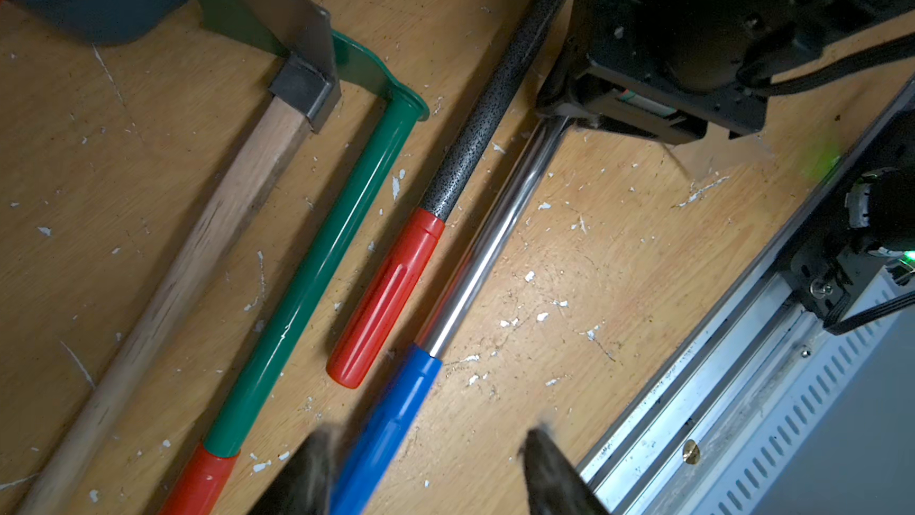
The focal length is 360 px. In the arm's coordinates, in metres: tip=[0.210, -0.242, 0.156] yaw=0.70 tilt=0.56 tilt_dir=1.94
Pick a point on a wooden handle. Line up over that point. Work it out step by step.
Wooden handle: at (206, 231)
Going straight down, the gripper lands at: (375, 343)
Offset right in the image ≈ -0.096 m
Offset up in the image ≈ 0.064 m
Image right, in the arm's axes = (cos(yaw), sin(yaw)) = (cos(0.70), sin(0.70)) = (0.765, 0.644)
Image up, in the arm's axes = (-sin(yaw), cos(yaw)) = (-0.644, 0.765)
Move = offset right · image right + offset up · image up = -0.096 · (0.765, 0.644) + 0.064 · (-0.644, 0.765) = (-0.115, -0.013) m
New position = tip + move = (0.210, -0.242) + (-0.115, -0.013) = (0.095, -0.255) m
Length of the move = √((-0.115)² + (-0.013)²) = 0.116 m
Lined up to begin with (within 0.02 m)? 0.116 ≥ 0.02, so no
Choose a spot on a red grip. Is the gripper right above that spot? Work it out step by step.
Red grip: at (386, 300)
Going straight down, the gripper lands at: (375, 343)
Offset right in the image ≈ 0.006 m
Offset up in the image ≈ 0.025 m
Image right, in the arm's axes = (cos(yaw), sin(yaw)) = (cos(0.70), sin(0.70)) = (0.765, 0.644)
Image up, in the arm's axes = (-sin(yaw), cos(yaw)) = (-0.644, 0.765)
Move = offset right · image right + offset up · image up = 0.006 · (0.765, 0.644) + 0.025 · (-0.644, 0.765) = (-0.012, 0.023) m
New position = tip + move = (0.210, -0.242) + (-0.012, 0.023) = (0.198, -0.219) m
Length of the move = √((-0.012)² + 0.023²) = 0.026 m
Lined up (within 0.02 m)? 0.026 ≥ 0.02, so no
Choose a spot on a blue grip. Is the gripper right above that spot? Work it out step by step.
Blue grip: at (388, 420)
Going straight down, the gripper lands at: (375, 343)
Offset right in the image ≈ 0.007 m
Offset up in the image ≈ -0.044 m
Image right, in the arm's axes = (cos(yaw), sin(yaw)) = (cos(0.70), sin(0.70)) = (0.765, 0.644)
Image up, in the arm's axes = (-sin(yaw), cos(yaw)) = (-0.644, 0.765)
Move = offset right · image right + offset up · image up = 0.007 · (0.765, 0.644) + (-0.044) · (-0.644, 0.765) = (0.034, -0.029) m
New position = tip + move = (0.210, -0.242) + (0.034, -0.029) = (0.244, -0.271) m
Length of the move = √(0.034² + (-0.029)²) = 0.045 m
Lined up (within 0.02 m)? 0.045 ≥ 0.02, so no
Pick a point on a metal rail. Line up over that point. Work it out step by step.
Metal rail: at (724, 420)
Going straight down, the gripper lands at: (375, 343)
Offset right in the image ≈ 0.277 m
Offset up in the image ≈ -0.072 m
Image right, in the arm's axes = (cos(yaw), sin(yaw)) = (cos(0.70), sin(0.70)) = (0.765, 0.644)
Image up, in the arm's axes = (-sin(yaw), cos(yaw)) = (-0.644, 0.765)
Move = offset right · image right + offset up · image up = 0.277 · (0.765, 0.644) + (-0.072) · (-0.644, 0.765) = (0.258, 0.123) m
New position = tip + move = (0.210, -0.242) + (0.258, 0.123) = (0.468, -0.119) m
Length of the move = √(0.258² + 0.123²) = 0.286 m
Lined up to begin with (within 0.02 m)? 0.286 ≥ 0.02, so no
